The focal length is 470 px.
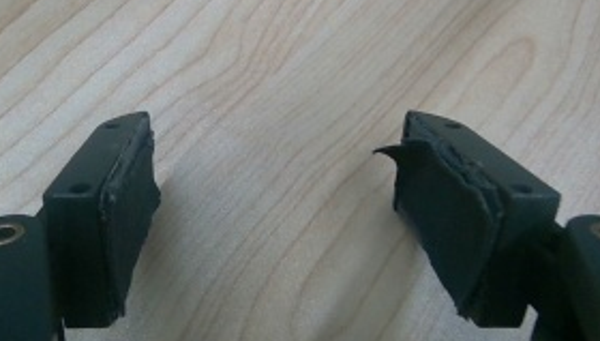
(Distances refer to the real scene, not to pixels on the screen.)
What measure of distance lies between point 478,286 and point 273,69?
73 mm

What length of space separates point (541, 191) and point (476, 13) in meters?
0.082

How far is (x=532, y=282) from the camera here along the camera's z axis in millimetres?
76

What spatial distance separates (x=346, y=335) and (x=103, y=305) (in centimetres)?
5.0

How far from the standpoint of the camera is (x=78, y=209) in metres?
0.065

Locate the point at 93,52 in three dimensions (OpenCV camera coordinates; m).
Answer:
(-0.056, -0.032, 0.120)

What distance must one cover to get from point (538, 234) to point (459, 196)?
12mm

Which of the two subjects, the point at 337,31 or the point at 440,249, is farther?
the point at 337,31

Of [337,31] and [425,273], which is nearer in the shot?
[425,273]

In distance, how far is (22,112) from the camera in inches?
4.34

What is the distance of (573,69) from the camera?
0.437 feet

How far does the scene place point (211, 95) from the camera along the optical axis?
4.65 inches

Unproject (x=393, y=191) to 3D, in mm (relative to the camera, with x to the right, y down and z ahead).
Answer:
(21, 5, 113)

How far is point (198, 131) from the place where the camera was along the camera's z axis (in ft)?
0.372

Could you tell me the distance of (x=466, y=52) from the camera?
0.433 feet

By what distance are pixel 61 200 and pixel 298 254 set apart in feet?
0.177

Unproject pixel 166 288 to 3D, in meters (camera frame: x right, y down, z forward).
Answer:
(-0.029, 0.025, 0.097)

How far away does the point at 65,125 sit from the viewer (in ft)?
0.362

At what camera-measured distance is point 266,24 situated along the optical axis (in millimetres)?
129

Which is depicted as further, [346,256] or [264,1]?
[264,1]

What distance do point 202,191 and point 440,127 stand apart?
5.3cm
